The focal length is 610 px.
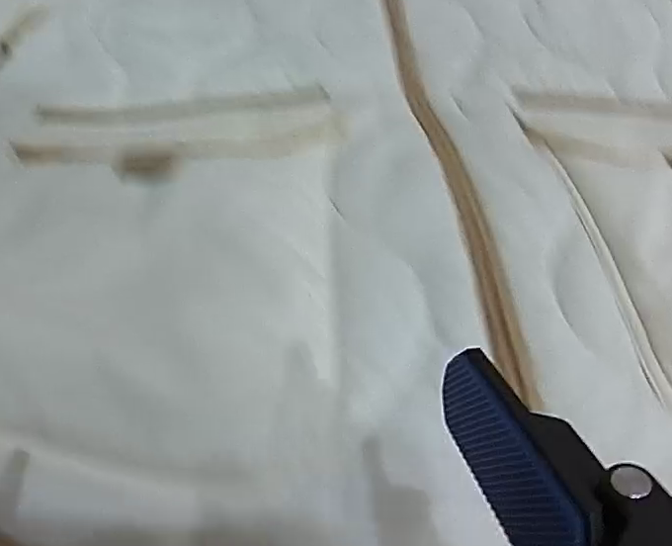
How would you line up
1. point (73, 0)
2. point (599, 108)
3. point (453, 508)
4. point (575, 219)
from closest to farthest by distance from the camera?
point (453, 508), point (575, 219), point (599, 108), point (73, 0)

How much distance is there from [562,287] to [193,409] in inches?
5.93

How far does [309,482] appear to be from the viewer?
0.596 ft

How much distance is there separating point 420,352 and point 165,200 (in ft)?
0.40

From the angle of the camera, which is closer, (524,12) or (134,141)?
(134,141)

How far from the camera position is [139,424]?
0.19m

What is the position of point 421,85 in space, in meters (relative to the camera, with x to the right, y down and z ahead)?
(0.053, -0.108, 0.345)

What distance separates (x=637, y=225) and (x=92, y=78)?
31.0 cm

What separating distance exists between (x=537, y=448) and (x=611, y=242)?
0.624 ft

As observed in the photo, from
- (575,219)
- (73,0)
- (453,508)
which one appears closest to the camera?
(453,508)

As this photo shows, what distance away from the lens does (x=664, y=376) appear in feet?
0.67

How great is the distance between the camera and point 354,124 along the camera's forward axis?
308 mm

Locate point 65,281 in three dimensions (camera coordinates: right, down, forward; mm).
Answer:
(-102, 5, 216)

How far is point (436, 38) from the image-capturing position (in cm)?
37.5

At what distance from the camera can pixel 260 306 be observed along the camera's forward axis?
8.54 inches

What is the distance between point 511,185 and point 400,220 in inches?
2.40

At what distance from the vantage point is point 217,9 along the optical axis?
388mm

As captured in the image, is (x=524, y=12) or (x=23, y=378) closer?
(x=23, y=378)

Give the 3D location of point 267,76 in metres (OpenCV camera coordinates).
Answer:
(-0.038, -0.114, 0.340)

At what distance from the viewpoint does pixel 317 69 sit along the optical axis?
1.141 ft

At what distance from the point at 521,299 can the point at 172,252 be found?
5.44 inches

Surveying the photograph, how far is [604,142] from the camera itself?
0.995ft

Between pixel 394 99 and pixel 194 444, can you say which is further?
pixel 394 99
